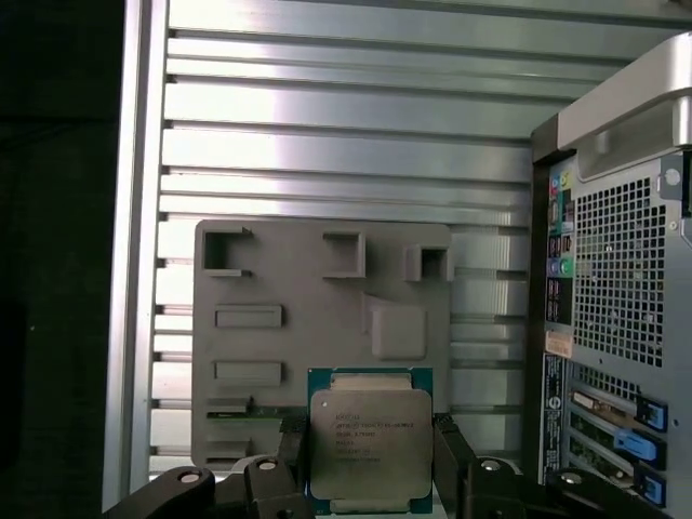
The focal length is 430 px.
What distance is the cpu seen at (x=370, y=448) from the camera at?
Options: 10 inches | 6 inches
6 inches
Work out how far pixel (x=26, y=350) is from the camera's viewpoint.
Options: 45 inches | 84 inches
45 inches
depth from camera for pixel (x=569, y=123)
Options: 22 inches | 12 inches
12 inches
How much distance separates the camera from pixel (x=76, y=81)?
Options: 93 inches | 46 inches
46 inches
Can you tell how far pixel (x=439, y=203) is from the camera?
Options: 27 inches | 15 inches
15 inches
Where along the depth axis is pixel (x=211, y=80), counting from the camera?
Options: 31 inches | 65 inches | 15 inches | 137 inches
15 inches
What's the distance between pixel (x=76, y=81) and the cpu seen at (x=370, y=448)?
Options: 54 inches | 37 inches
54 inches
